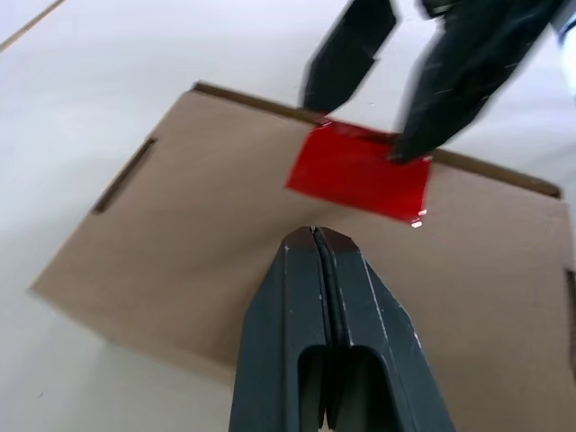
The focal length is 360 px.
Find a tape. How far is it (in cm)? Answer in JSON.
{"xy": [361, 169], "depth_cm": 11.6}
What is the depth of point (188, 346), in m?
0.086
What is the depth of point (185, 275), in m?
0.097
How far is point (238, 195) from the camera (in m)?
0.114
